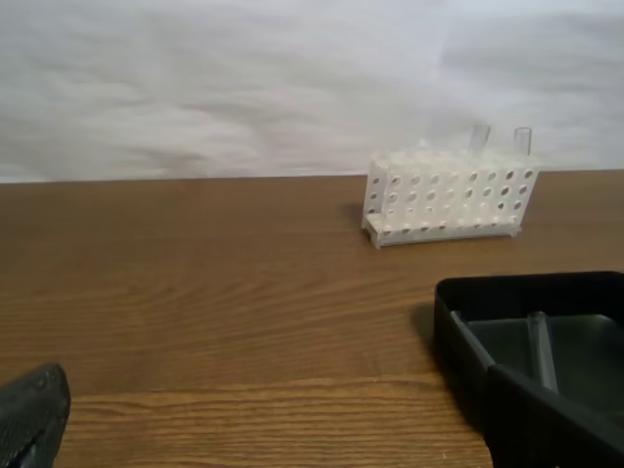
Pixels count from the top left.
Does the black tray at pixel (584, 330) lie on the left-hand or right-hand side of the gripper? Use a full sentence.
Measured against the claw, the black tray at pixel (584, 330) lies right.
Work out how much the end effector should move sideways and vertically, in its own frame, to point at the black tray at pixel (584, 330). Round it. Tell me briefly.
Go 25 cm to the right and 16 cm down.
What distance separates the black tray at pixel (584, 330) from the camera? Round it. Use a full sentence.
From the lens, the black tray at pixel (584, 330) is about 36 cm away.
